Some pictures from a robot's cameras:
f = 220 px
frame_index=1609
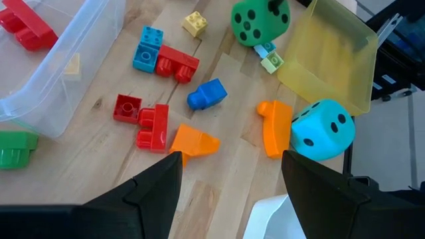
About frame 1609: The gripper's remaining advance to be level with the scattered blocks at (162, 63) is 24.1 cm.
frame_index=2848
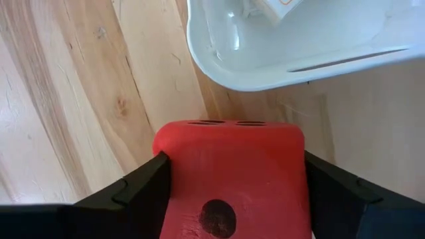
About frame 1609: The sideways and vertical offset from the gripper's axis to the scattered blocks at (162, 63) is 8.9 cm to the left and 2.7 cm up.
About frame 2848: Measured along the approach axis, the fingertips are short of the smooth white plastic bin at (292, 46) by 4.7 cm.
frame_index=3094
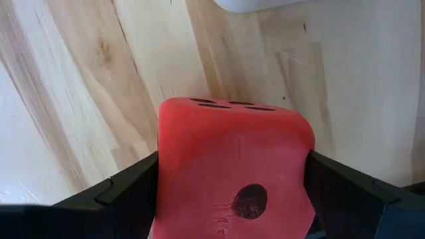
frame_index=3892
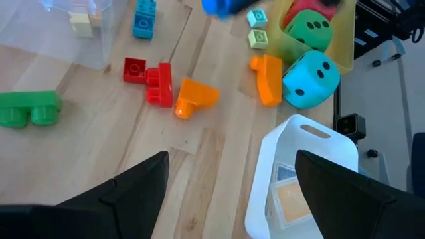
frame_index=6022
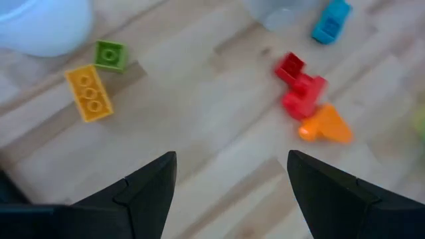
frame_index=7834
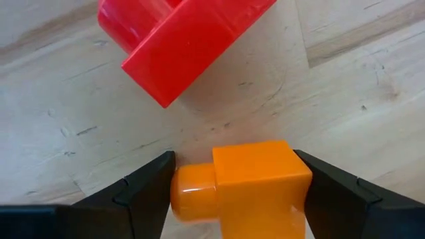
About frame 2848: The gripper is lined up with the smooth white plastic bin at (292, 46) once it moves 3.9 cm to the right and 5.4 cm up.
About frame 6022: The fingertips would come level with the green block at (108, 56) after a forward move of 17.9 cm.
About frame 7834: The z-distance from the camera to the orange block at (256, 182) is 8.2 cm.
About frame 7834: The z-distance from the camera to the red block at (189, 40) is 6.3 cm.
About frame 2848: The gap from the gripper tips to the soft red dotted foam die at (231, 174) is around 2.4 cm.
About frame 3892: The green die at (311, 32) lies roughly 39.3 cm from the fingertips.
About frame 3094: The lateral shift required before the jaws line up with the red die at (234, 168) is 0.2 cm to the left.
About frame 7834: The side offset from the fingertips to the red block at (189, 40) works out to 1.7 cm to the left.
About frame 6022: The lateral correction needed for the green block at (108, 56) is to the left.
